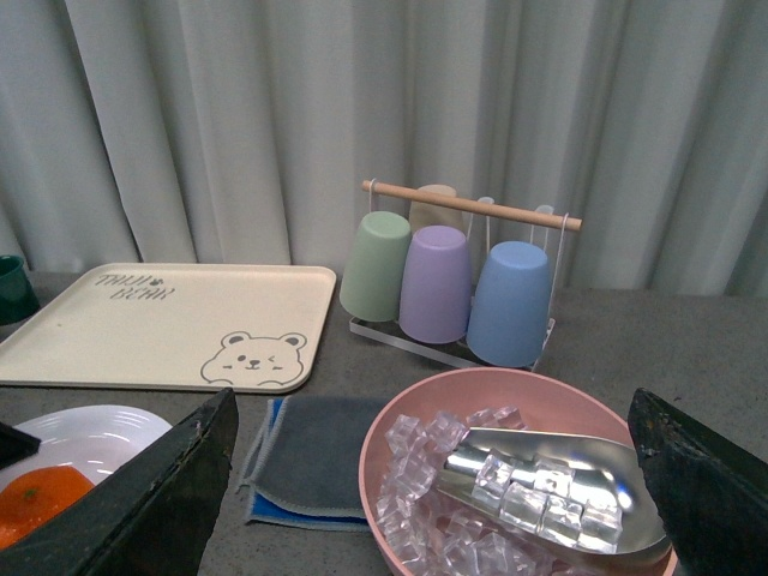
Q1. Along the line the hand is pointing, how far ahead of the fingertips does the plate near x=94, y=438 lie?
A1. 0.228 meters

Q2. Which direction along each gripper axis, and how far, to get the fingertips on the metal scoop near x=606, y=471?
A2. 0.135 meters right, 0.182 meters down, 0.132 meters forward

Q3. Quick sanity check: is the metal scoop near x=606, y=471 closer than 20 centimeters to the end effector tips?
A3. No

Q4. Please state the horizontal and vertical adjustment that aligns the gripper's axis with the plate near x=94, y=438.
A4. 0.271 meters left, 0.258 meters down

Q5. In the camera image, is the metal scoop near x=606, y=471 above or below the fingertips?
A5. Below

